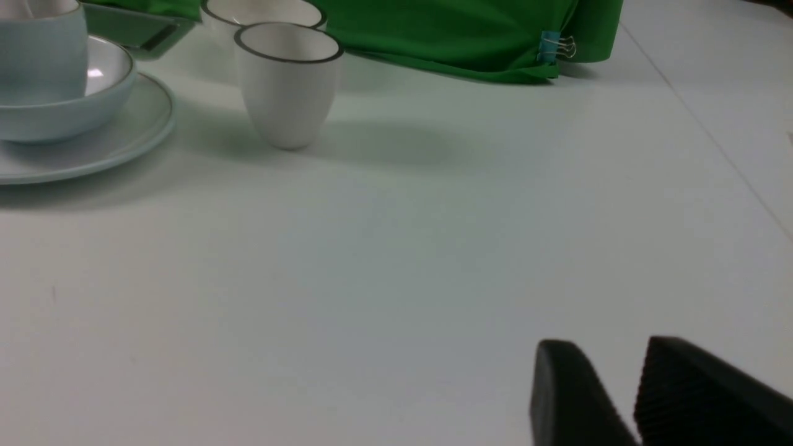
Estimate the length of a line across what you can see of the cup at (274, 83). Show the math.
Actual size ≈ 6.7 cm
Edges: (238, 78), (335, 93)
Size in pixels = √((335 - 238)² + (93 - 78)²) = 98 px
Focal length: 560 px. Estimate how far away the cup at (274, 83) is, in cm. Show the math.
Depth = focal length × actual size / size in pixels = 560 × 6.7 / 98 = 38.3 cm
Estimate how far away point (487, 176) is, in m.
0.445
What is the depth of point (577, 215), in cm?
42.3
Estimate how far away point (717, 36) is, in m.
0.926
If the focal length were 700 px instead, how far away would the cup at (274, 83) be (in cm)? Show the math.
Depth = focal length × actual size / size in pixels = 700 × 6.7 / 98 = 47.9 cm
